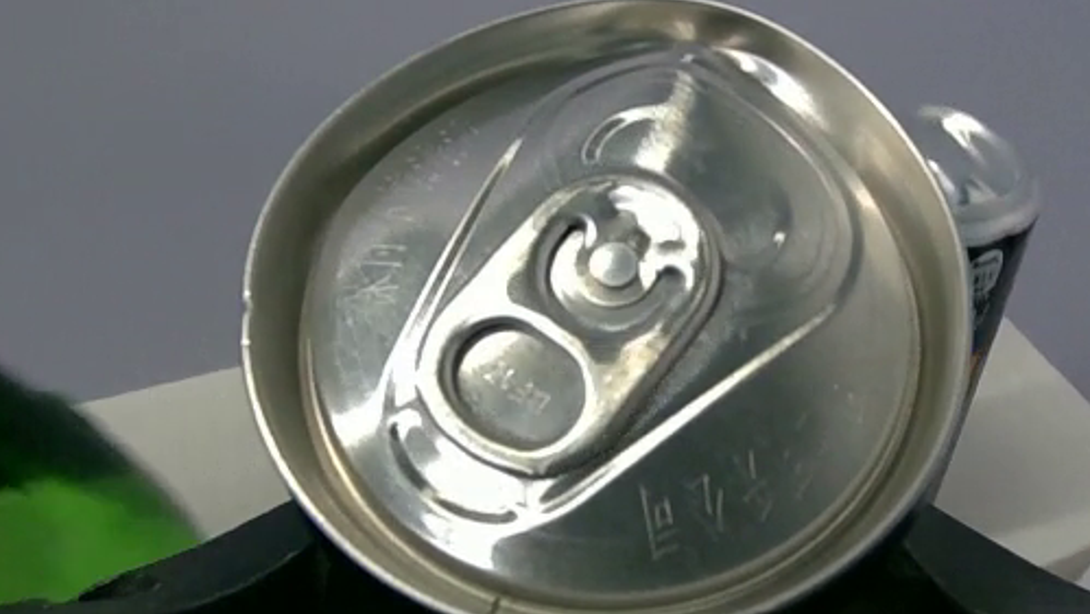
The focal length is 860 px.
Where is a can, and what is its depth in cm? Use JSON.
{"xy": [608, 320], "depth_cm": 10.1}
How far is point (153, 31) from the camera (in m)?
0.37
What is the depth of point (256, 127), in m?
0.41
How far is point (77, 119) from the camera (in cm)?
38.2
